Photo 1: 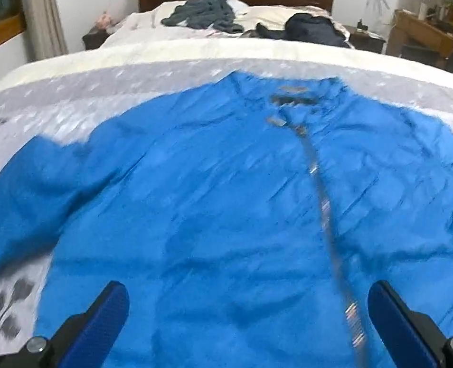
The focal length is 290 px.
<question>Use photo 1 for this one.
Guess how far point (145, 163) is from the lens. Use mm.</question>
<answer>248</answer>
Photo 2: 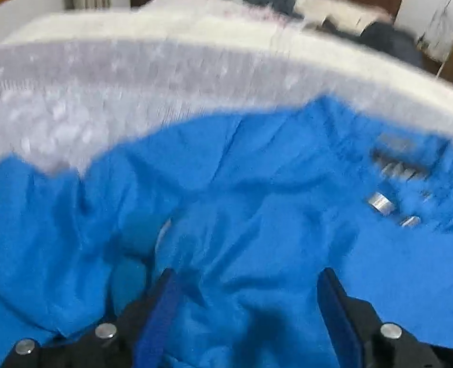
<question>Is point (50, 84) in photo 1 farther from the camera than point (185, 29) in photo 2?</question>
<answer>yes</answer>
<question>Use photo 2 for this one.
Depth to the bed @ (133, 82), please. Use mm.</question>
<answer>274</answer>
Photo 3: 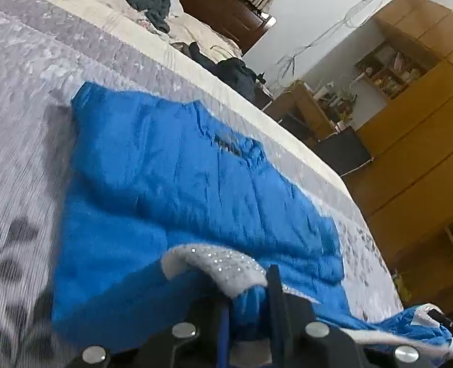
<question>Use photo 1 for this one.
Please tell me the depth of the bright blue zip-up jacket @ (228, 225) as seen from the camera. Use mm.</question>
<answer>201</answer>
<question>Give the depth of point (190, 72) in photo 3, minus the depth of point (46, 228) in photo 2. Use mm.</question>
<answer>474</answer>
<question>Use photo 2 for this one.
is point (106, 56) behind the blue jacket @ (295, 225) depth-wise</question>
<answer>yes</answer>
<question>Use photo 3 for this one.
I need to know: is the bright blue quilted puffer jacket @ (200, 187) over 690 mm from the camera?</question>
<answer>no</answer>
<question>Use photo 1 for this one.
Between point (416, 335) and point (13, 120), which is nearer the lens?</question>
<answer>point (416, 335)</answer>
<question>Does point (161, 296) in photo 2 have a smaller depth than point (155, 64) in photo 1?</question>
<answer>yes</answer>
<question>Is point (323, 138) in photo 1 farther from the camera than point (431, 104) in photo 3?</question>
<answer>no</answer>
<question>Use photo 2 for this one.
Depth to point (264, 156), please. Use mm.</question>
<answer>195</answer>
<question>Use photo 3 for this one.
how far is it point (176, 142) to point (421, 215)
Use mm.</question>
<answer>1577</answer>
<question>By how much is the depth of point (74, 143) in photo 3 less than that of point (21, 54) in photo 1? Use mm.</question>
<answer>1021</answer>
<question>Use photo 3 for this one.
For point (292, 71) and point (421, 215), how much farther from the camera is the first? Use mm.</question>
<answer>1329</answer>
